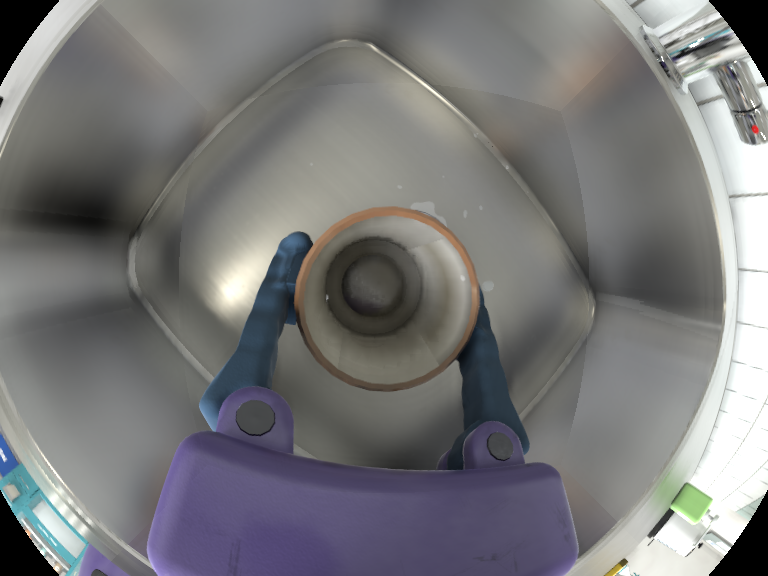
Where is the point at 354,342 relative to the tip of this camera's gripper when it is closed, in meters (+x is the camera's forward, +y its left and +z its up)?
(0.003, 0.015, -0.034)

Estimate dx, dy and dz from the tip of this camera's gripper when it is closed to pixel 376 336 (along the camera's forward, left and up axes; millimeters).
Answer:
(23, 3, -35)

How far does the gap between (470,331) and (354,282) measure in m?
0.090

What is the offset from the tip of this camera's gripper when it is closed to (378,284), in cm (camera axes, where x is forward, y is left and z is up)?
(3.6, 0.2, -0.3)

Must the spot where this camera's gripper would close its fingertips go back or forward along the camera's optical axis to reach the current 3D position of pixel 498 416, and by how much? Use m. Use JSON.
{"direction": "back", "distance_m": 0.065}

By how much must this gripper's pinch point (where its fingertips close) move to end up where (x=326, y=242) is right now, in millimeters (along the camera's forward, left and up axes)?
(-45, 19, 11)

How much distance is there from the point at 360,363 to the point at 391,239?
0.072 meters

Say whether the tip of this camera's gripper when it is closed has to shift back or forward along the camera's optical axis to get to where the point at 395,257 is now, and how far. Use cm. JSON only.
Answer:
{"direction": "forward", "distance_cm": 3.0}

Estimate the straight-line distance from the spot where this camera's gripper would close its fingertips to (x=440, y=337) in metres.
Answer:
0.043

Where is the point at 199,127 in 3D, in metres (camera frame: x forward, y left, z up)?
(0.157, 0.161, 0.140)

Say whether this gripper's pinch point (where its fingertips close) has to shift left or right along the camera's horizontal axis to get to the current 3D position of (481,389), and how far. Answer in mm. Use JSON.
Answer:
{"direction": "right", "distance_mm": 35}

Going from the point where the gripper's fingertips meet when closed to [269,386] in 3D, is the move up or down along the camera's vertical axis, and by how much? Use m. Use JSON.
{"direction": "down", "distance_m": 0.034}

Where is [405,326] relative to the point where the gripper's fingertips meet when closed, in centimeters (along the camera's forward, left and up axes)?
(2.3, -1.4, -2.8)

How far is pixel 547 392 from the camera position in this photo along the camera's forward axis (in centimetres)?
24.2

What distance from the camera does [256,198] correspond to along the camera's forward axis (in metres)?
0.190

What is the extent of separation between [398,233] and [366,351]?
0.062 m

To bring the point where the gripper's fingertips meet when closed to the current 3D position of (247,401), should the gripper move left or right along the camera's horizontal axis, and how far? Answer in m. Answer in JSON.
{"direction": "left", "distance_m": 0.030}

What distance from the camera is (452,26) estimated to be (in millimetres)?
122

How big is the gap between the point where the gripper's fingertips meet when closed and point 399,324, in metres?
0.043

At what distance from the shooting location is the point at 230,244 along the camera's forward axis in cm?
19.0
